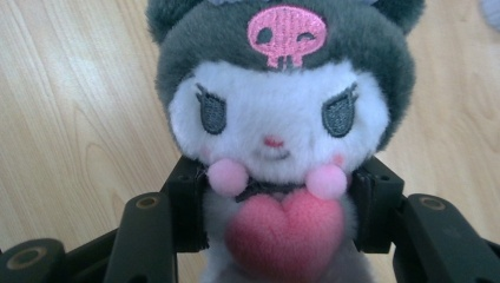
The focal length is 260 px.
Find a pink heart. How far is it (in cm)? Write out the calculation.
Location: (283, 236)
Endpoints: (235, 217), (335, 250)
Span in the image = √((335 − 235)² + (250 − 217)²) = 105 px
True span ≈ 2.9 cm
Distance = focal length × true span / span in the image = 260 × 2.9 / 105 = 7.2 cm
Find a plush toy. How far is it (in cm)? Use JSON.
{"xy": [285, 79], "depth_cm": 6.6}
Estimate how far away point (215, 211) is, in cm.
7.7
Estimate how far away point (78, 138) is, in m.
0.190
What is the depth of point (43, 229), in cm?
19.8
